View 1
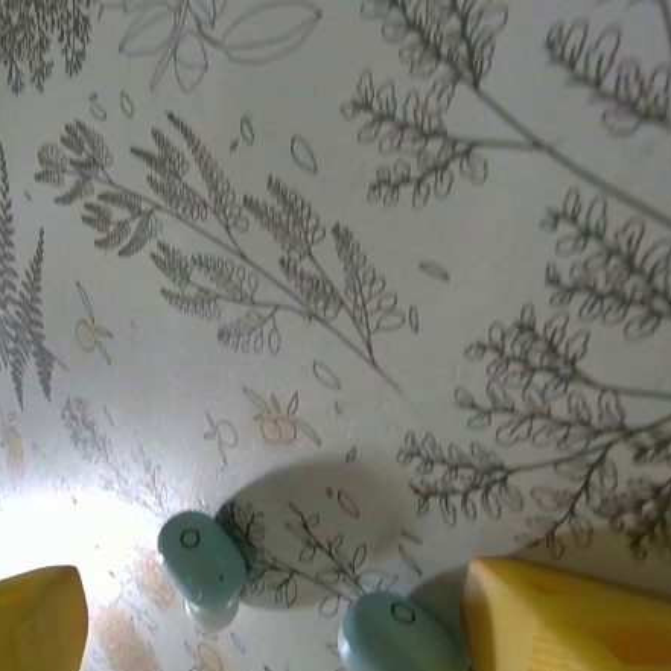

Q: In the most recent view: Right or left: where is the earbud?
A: left
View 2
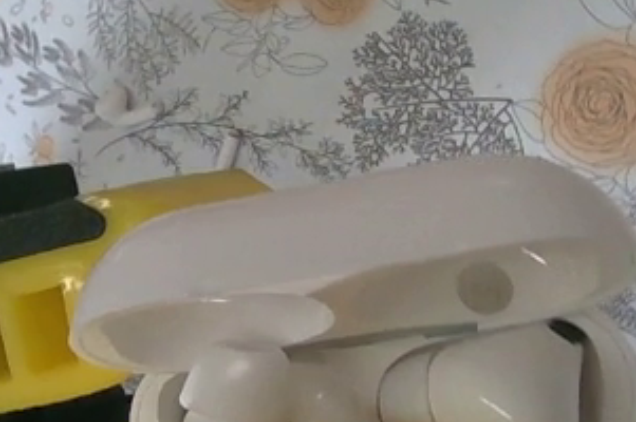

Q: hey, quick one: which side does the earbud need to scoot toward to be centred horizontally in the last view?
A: left
